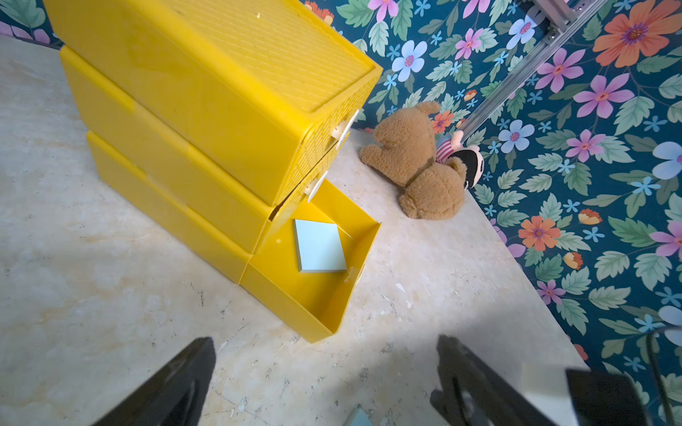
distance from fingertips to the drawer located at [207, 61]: 0.159 m
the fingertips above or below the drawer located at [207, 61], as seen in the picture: below
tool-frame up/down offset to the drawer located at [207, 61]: up 0.100 m
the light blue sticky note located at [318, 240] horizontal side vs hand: left
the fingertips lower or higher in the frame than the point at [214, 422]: higher
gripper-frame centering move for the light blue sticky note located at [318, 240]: left 0.017 m, then down 0.111 m
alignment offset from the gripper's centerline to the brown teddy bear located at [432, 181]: right 0.206 m, then down 0.071 m
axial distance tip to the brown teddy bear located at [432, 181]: 0.391 m
